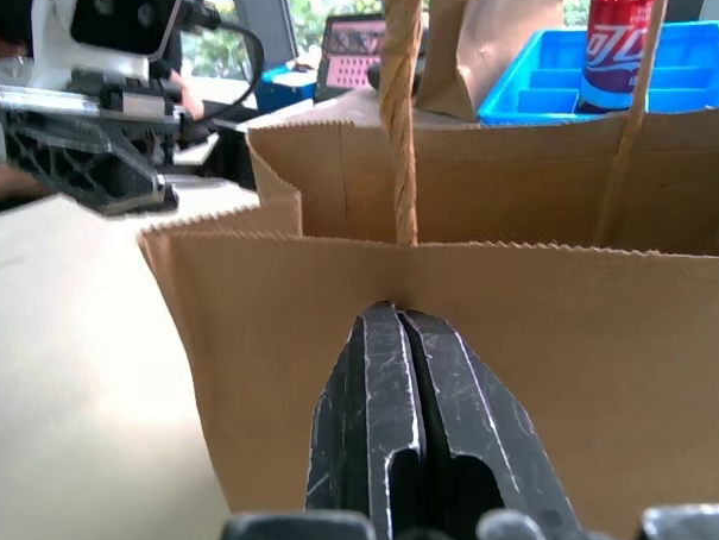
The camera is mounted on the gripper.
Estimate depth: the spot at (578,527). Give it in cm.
5.4cm
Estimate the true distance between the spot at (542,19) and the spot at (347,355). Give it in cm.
65.2cm
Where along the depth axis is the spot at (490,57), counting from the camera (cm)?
56.2cm
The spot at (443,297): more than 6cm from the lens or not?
Yes
